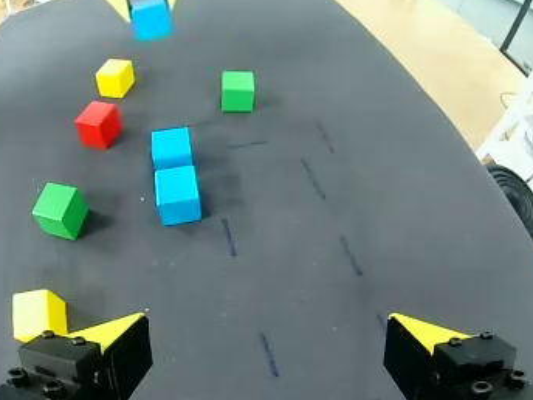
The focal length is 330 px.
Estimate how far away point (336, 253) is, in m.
0.24
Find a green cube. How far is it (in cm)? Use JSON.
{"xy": [61, 206], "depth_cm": 19.8}
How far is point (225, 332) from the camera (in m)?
0.20
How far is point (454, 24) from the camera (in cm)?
260.4
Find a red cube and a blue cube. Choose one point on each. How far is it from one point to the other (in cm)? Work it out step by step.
Red cube: pixel (99, 123), depth ≈ 24.7 cm
Blue cube: pixel (178, 199), depth ≈ 21.6 cm
Gap across the image ≈ 11.0 cm
Depth gap = 24.7 - 21.6 = 3.1 cm
Total distance = √(gap across the image² + depth gap²) = √(11.0² + 3.1²) = 11.4 cm
